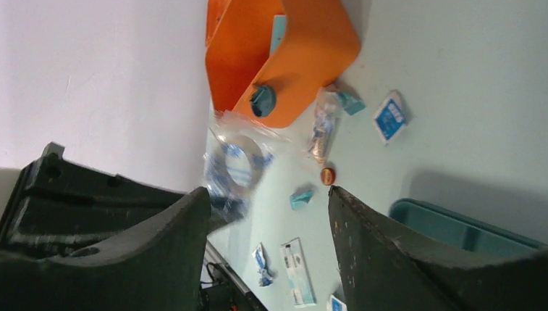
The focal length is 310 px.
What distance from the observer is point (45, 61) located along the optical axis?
683mm

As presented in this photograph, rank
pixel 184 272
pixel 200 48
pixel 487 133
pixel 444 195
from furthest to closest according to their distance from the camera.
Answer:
1. pixel 200 48
2. pixel 444 195
3. pixel 487 133
4. pixel 184 272

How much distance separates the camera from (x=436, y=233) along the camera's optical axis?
323mm

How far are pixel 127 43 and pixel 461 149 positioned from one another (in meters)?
0.77

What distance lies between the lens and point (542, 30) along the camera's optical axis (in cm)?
25.4

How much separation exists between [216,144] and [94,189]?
0.261 feet

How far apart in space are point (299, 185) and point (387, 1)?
29.3 cm

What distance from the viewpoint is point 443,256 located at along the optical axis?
0.216 feet

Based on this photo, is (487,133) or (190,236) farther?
(487,133)

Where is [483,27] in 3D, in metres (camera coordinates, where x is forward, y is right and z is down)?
(0.290, 0.195, -0.120)

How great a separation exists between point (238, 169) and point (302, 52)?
0.797 feet

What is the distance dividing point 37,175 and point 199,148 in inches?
30.16

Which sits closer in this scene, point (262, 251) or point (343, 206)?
point (343, 206)

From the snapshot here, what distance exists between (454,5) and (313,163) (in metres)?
0.27

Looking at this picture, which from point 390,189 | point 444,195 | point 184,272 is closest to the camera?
point 184,272

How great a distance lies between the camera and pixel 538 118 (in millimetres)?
255

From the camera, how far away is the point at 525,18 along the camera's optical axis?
0.26 meters

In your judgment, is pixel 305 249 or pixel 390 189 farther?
pixel 305 249

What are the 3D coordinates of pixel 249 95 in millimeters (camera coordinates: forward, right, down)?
(407, -32, -78)

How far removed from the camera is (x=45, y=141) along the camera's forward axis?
71.2 centimetres

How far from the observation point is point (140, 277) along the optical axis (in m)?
0.07

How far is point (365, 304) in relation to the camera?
94 millimetres

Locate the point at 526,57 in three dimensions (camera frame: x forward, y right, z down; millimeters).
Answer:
(262, 213, -82)
